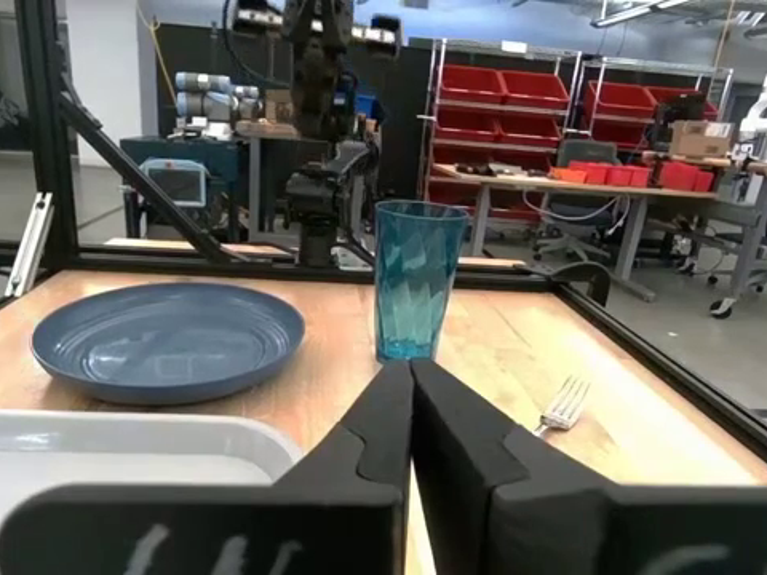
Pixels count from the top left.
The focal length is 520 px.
Q1. Should a hand pushing the cup toward the gripper rest on its left side, camera's view?
1. yes
2. no
A1. 2.

Q2. Coming at the cup from the side opposite the gripper: is that from the left or right in the image?
1. left
2. right
A2. 2.

